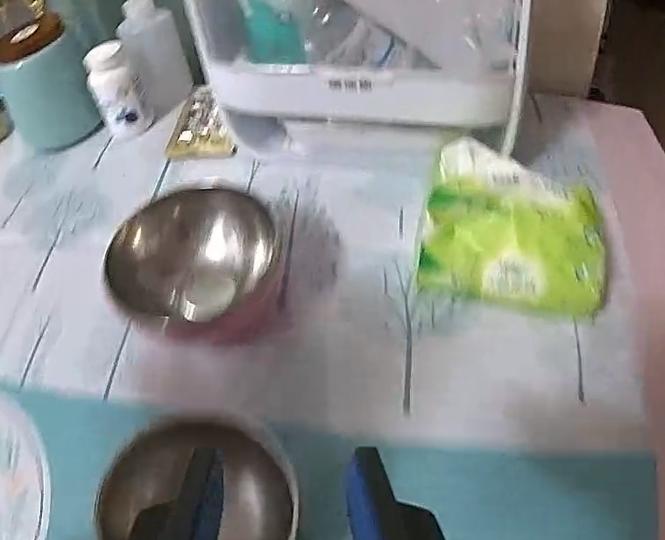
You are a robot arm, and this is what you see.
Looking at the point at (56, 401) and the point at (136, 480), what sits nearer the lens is the point at (136, 480).
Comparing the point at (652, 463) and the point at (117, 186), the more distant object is the point at (117, 186).
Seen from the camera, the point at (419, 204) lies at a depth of 43.5 cm.
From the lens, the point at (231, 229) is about 36.1 cm away.
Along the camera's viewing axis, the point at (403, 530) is 8.8 cm out.
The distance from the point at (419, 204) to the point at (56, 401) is 32.4 cm.
